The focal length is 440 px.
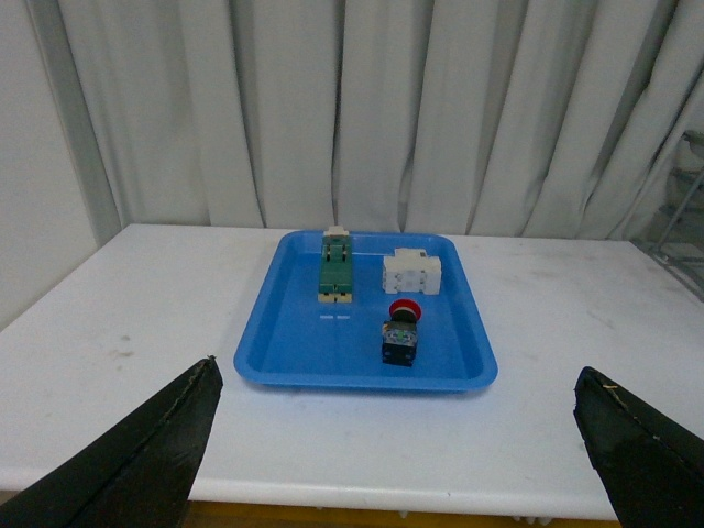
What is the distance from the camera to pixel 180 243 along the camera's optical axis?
71.2cm

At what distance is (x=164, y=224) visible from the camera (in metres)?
0.763

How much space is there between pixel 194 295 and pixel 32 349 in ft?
0.611

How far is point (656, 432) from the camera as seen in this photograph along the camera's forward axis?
0.247 feet

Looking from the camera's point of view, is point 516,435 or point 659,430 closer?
point 659,430

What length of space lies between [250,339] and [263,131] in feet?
1.105

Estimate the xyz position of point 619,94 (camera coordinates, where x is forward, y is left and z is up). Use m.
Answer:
(0.593, -0.365, 0.241)

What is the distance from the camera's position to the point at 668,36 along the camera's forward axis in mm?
564

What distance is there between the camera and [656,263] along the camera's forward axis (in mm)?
683

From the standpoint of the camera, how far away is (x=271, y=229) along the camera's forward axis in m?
0.757

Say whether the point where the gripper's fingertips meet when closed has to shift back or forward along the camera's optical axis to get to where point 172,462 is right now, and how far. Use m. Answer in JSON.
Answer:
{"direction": "back", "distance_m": 0.022}

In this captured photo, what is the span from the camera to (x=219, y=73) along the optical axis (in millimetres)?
592

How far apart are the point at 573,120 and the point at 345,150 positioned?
32.7cm

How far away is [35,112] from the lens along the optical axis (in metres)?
0.557

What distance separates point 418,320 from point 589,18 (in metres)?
0.458

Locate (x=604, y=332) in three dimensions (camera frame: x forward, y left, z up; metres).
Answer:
(0.534, -0.309, -0.076)

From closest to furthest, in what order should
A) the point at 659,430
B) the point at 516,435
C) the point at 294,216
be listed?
the point at 659,430 → the point at 516,435 → the point at 294,216

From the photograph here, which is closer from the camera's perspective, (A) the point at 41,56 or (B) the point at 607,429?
(B) the point at 607,429

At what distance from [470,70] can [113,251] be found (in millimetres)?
594

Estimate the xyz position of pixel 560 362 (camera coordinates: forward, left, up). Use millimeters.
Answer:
(486, -232, -102)

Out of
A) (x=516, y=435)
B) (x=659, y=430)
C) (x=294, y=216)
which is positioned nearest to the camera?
(x=659, y=430)

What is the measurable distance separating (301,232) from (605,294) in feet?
1.462

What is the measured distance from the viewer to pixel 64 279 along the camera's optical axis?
0.616 meters

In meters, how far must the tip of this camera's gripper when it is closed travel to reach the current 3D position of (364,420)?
0.331

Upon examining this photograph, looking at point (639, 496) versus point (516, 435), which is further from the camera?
point (516, 435)

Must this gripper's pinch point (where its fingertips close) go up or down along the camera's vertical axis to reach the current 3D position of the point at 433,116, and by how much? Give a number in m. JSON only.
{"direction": "up", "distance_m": 0.241}

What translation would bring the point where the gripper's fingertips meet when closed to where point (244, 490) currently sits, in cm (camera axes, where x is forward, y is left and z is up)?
(25.1, 9.5, -15.6)
